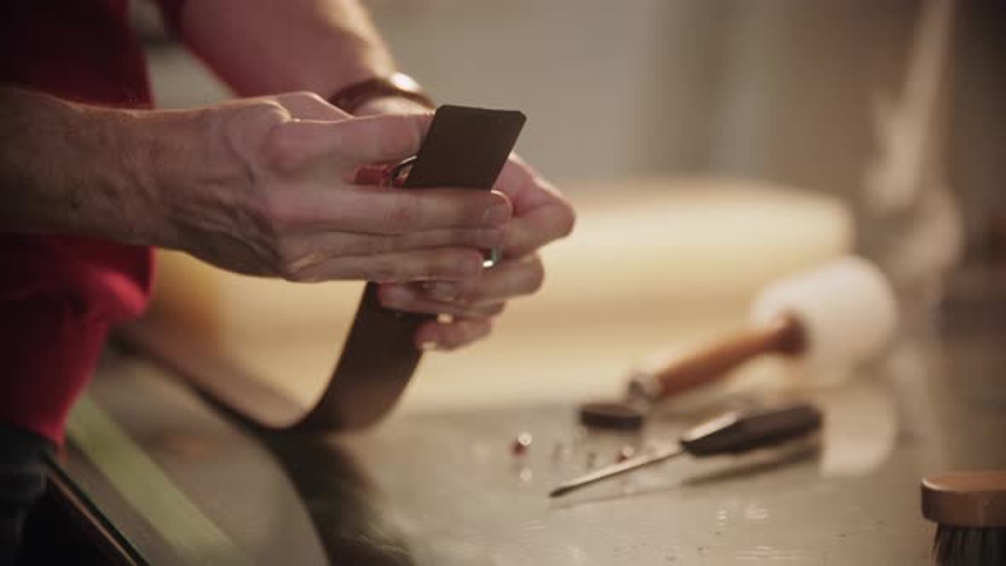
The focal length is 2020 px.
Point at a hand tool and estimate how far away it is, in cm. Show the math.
Position in the image: (792, 328)
Edges: (628, 392), (890, 290)
Span in pixels = √((890 − 628)² + (392 − 290)²) = 281 px
Physical span ≈ 18.1 cm
Depth = focal length × physical span ÷ span in pixels = 2020 × 18.1 ÷ 281 = 130.1 cm
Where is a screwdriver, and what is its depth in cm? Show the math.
Position in the image: (720, 440)
Edges: (549, 495), (819, 410)
Span in pixels = √((819 − 549)² + (495 − 410)²) = 283 px
Physical span ≈ 15.7 cm
Depth = focal length × physical span ÷ span in pixels = 2020 × 15.7 ÷ 283 = 112.1 cm
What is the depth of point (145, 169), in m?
0.95
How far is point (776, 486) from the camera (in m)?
1.07
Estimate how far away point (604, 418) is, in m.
1.18
